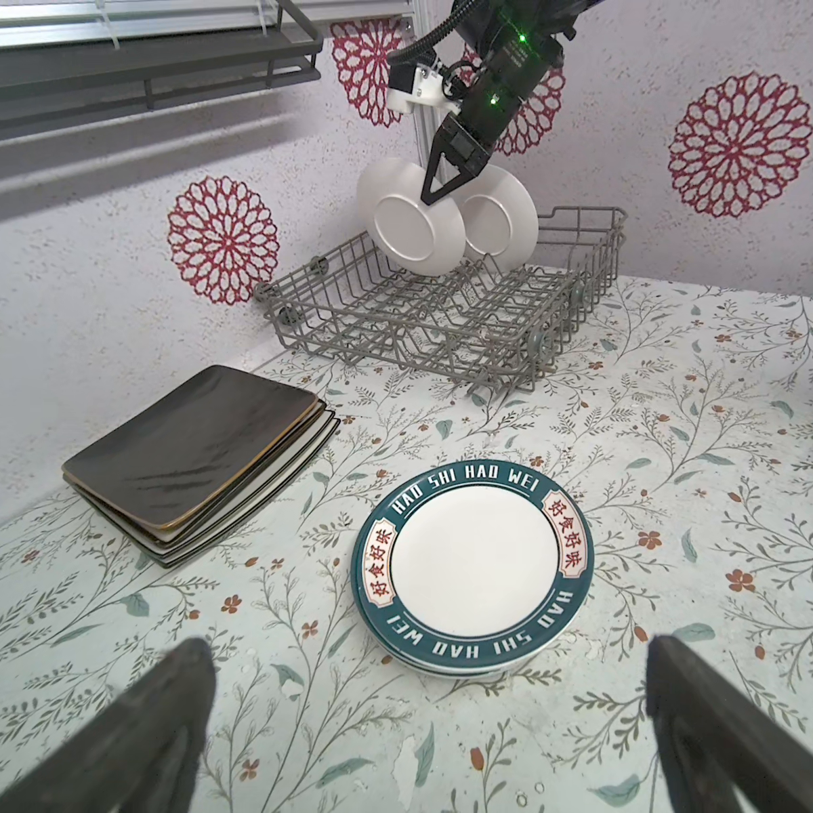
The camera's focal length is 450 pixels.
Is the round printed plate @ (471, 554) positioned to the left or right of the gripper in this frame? right
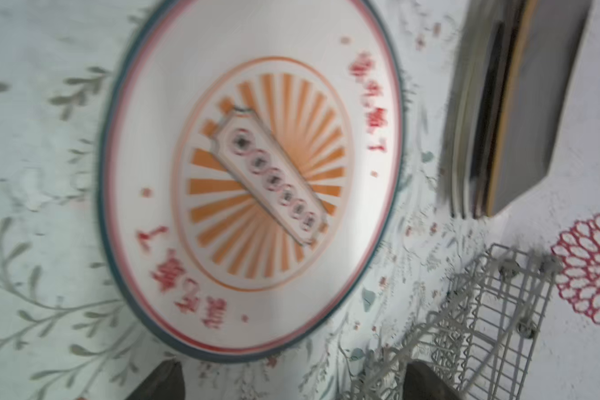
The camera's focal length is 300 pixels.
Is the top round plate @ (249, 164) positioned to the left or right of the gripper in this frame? left
